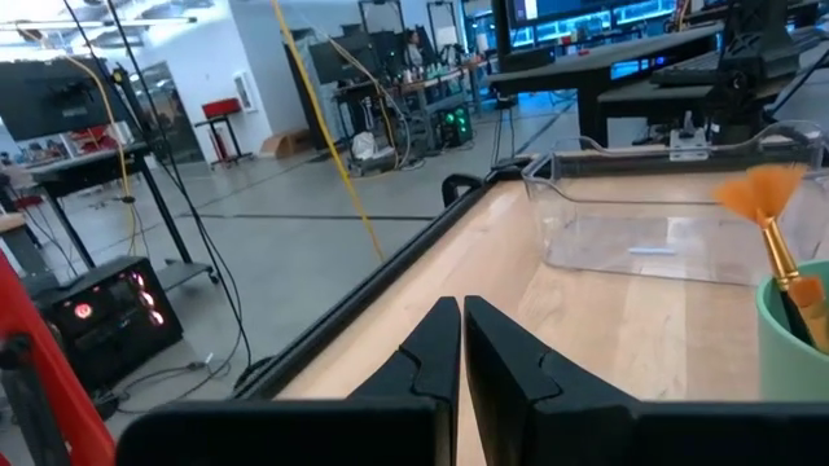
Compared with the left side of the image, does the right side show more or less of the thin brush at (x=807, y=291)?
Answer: more
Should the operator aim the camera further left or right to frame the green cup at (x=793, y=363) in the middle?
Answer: right
